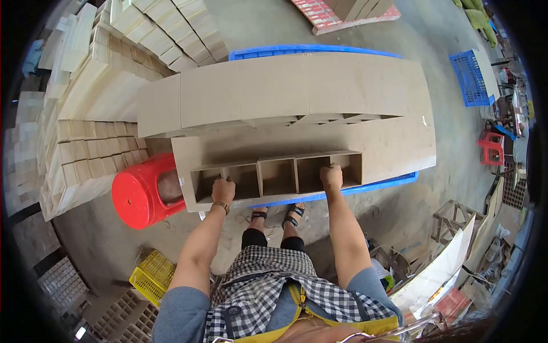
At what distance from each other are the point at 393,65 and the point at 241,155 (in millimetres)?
767

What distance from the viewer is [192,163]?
0.621 m

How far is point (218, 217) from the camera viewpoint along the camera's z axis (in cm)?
42.8

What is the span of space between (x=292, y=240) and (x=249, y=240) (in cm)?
21.6

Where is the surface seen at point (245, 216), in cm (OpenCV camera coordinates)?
(-17.6, 33.1, 113.0)

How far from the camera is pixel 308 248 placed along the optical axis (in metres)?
1.162

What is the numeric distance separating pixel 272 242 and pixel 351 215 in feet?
2.842

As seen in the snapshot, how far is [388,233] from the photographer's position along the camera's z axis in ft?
3.825

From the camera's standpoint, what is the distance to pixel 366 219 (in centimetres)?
113.0

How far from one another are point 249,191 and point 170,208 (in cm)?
44.7

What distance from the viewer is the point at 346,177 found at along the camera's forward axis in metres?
0.614

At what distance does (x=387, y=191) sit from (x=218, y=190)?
1183 mm

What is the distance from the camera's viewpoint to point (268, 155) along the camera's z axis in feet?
2.001

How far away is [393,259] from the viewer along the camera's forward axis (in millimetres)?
1054

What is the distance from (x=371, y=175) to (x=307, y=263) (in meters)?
0.434

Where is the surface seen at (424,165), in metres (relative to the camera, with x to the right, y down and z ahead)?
(0.747, -0.008, 0.617)

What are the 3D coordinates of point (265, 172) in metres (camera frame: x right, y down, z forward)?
(-0.021, 0.017, 0.600)

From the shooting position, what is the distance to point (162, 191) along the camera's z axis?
1069 millimetres
